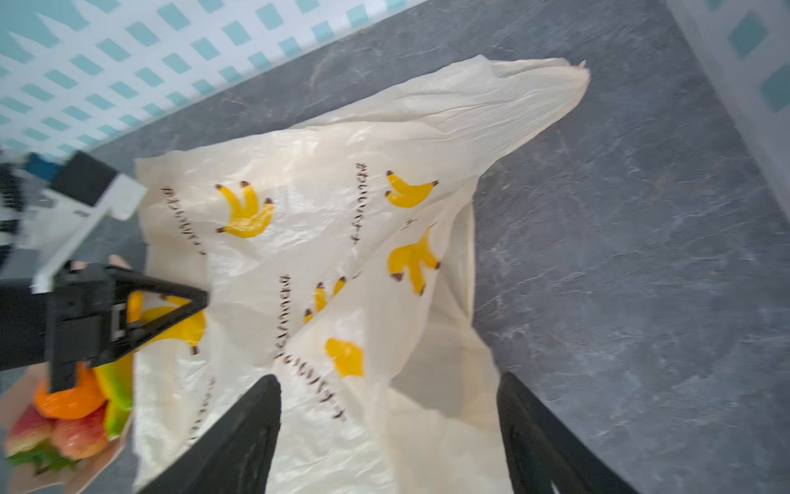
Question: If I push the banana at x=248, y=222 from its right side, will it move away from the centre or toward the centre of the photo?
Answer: away from the centre

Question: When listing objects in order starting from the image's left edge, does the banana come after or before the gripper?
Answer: before

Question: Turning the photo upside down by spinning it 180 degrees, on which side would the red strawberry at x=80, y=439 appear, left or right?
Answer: right

